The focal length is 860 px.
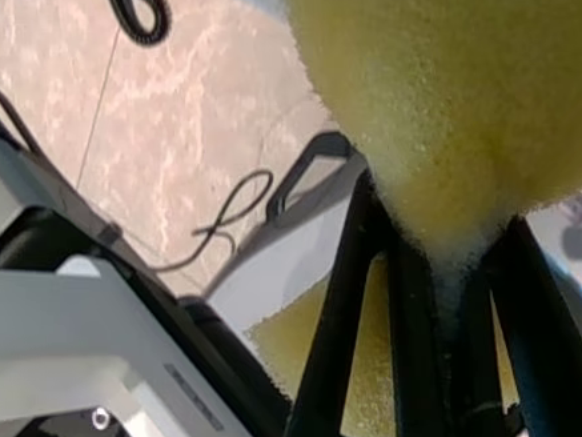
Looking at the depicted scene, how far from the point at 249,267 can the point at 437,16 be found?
3.433ft

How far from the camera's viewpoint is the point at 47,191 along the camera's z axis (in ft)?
1.489

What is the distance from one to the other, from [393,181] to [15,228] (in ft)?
1.204

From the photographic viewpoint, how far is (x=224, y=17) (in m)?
1.419

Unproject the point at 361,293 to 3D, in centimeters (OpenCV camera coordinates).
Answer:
(0.9, 0.9, 10.8)

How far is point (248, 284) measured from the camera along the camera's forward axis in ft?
3.725

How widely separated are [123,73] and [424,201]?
1506 mm

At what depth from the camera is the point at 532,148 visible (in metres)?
0.096

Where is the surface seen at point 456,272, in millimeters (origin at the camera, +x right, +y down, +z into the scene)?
(20, 7, 106)

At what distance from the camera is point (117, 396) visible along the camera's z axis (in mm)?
387

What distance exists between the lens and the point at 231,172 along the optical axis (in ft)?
4.733

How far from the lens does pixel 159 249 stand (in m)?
1.538

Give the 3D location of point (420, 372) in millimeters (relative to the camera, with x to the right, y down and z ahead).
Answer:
(14, 17, 93)

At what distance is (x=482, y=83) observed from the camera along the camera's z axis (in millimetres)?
94

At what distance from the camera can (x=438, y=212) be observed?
0.102 meters

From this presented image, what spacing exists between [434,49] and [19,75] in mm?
1708

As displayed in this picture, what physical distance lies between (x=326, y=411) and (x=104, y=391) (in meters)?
0.311
